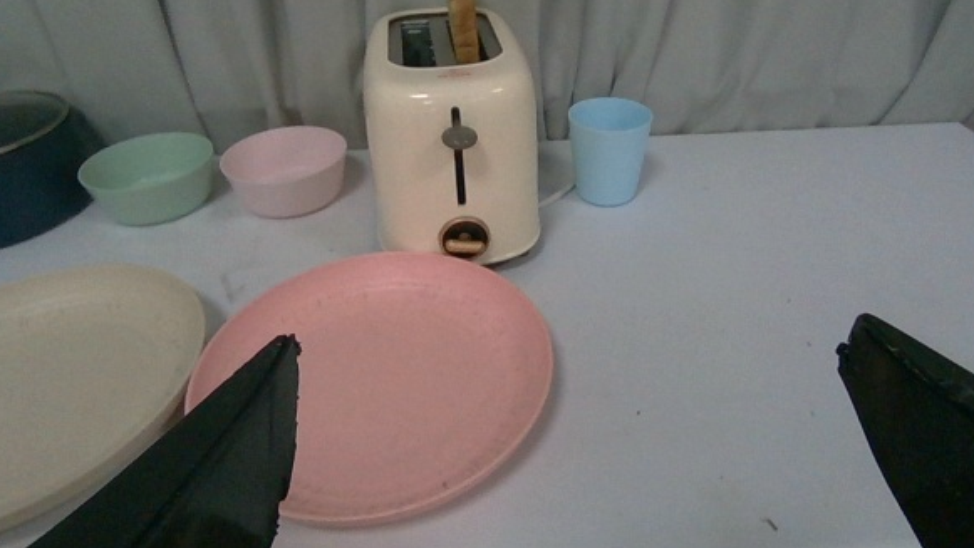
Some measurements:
Is the pink plate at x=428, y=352 sitting left or right of the fingertips?
=> left
Depth reading at the pink plate, in centimetres?
=> 46.9
In the wrist-mounted camera's frame, is an up or a down shift needed to point at the pink plate?
=> down
